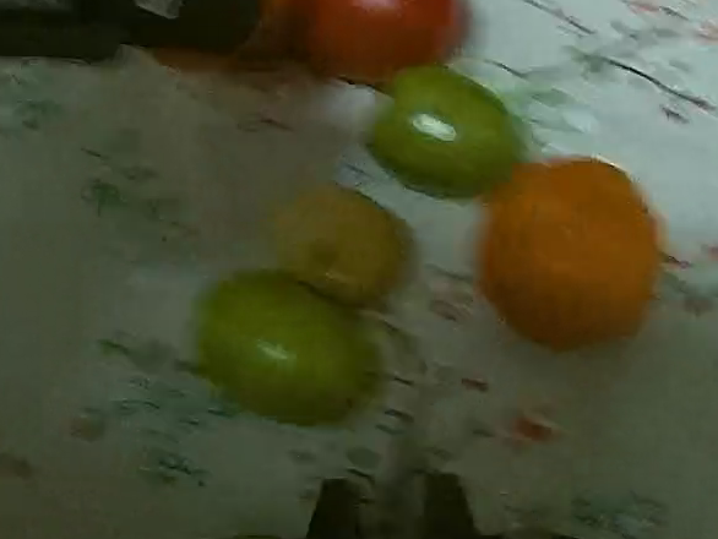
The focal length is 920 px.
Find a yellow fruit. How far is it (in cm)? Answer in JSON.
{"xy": [341, 243], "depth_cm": 18.2}
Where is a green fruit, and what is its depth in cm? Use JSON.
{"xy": [286, 347], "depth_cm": 16.8}
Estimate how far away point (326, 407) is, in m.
0.17
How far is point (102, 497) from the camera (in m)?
0.18
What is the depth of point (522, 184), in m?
0.17
